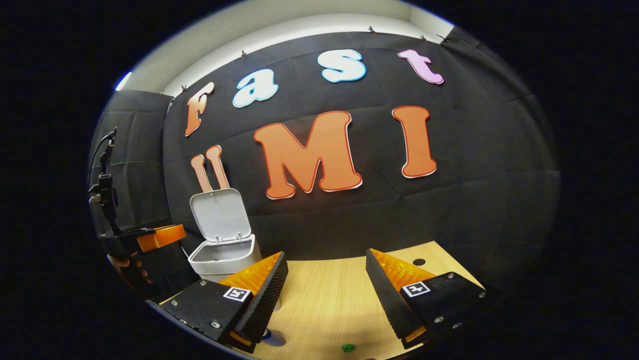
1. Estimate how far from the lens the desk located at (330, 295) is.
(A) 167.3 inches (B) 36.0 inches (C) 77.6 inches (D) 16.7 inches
D
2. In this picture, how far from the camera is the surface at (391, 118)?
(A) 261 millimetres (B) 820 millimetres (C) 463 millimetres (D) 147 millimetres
C
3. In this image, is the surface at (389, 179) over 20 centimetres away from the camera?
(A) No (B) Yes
B
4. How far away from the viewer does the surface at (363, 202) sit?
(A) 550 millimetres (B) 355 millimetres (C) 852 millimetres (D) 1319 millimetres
A
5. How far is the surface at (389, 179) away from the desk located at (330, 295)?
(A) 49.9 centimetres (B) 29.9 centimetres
A
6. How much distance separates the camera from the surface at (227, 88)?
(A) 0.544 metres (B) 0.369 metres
A
